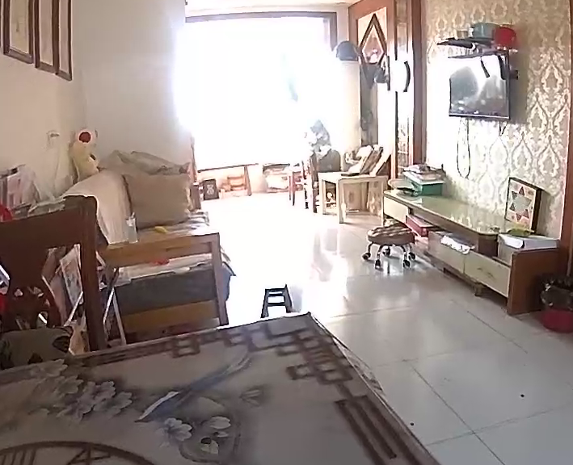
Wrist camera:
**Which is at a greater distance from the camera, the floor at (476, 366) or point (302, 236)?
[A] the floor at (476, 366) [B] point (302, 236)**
B

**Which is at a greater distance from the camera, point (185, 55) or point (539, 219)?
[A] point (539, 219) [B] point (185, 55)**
B

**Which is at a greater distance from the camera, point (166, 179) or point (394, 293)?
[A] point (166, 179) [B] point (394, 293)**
A

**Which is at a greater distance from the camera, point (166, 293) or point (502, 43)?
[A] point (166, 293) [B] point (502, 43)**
B

